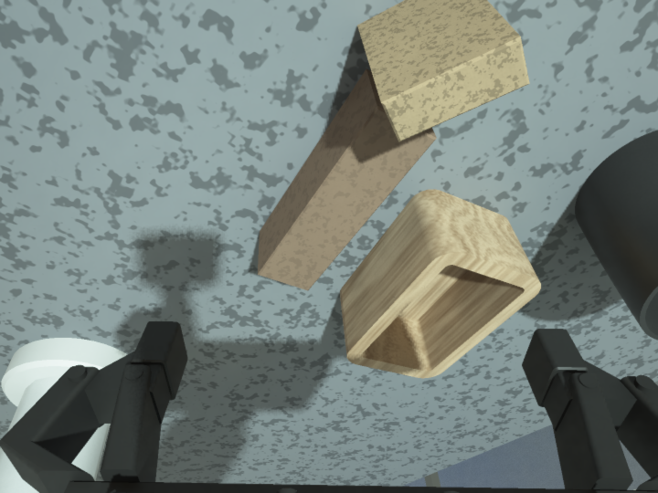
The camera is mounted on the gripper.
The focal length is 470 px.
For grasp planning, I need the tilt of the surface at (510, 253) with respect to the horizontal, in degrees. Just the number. 90
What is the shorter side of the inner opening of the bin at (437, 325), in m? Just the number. 0.050
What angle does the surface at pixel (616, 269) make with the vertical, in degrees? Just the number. 1
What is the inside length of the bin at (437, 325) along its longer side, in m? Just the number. 0.086
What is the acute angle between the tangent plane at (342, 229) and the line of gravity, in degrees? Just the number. 90
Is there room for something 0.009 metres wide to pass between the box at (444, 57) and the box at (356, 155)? No
